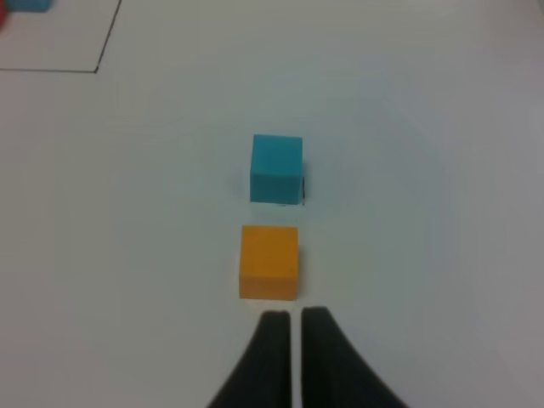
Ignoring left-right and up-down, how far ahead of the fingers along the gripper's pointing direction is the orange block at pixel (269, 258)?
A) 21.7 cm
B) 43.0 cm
A
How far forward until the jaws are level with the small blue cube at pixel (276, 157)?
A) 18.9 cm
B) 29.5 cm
B
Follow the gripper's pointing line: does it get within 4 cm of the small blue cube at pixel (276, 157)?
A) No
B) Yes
A
